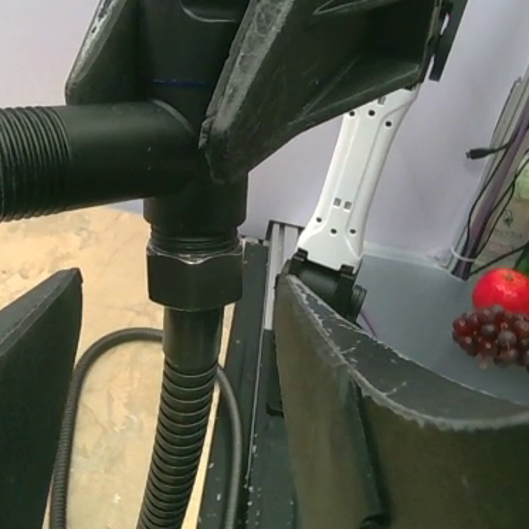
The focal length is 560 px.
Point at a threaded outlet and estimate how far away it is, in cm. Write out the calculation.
Location: (6, 153)
Edges: (4, 109), (11, 218)
Apparent size = √((11 − 4)² + (218 − 109)²) = 109 px
Real size ≈ 1.9 cm
Depth = focal length × real size / apparent size = 560 × 1.9 / 109 = 9.8 cm
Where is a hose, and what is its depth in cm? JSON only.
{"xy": [122, 336], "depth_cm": 62.9}
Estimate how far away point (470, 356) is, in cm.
68.6
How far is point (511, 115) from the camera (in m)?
0.755
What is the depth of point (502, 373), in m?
0.667
